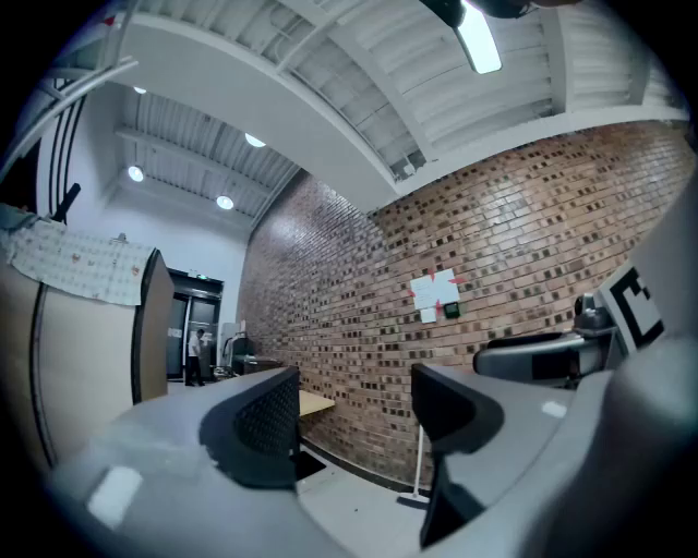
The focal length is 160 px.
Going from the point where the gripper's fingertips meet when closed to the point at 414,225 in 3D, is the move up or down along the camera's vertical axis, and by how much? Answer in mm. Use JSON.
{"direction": "up", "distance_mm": 520}

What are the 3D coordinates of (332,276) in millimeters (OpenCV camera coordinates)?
(-245, -86, 1736)

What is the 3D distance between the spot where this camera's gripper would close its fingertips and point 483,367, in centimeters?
10.8

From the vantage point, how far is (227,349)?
2.769m

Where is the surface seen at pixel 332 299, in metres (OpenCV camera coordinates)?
(-0.234, 0.151, 1.660)

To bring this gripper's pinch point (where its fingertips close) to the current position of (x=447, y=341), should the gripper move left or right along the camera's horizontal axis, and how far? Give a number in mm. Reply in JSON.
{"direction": "right", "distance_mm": 552}

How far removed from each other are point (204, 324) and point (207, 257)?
2.090 meters

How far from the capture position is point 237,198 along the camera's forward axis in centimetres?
456.6

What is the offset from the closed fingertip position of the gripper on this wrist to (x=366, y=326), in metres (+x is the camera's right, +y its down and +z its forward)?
(0.087, 0.288, 1.199)

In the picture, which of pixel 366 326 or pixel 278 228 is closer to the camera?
pixel 366 326

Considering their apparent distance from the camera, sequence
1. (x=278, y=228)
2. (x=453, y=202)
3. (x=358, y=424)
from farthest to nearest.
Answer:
1. (x=278, y=228)
2. (x=358, y=424)
3. (x=453, y=202)

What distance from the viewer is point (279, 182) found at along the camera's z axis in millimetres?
3959

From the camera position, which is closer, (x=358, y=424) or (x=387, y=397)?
(x=387, y=397)

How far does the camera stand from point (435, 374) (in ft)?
0.227

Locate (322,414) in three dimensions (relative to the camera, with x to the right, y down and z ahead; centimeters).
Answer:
(-33.4, 132.6, 140.5)

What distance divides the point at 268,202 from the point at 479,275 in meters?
5.585

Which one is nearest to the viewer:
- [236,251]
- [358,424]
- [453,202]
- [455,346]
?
[455,346]

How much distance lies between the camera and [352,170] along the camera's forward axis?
1.122 metres

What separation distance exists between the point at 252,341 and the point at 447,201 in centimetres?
393.4

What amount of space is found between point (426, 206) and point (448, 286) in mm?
657

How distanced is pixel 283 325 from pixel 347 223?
5.471 ft

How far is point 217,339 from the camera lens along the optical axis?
3997 millimetres

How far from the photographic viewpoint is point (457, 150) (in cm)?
104.3

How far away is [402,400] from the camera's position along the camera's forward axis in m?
0.975

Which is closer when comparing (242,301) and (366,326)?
(366,326)

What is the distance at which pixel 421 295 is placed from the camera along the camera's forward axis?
107.1cm

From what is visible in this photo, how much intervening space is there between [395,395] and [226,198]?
5845 mm
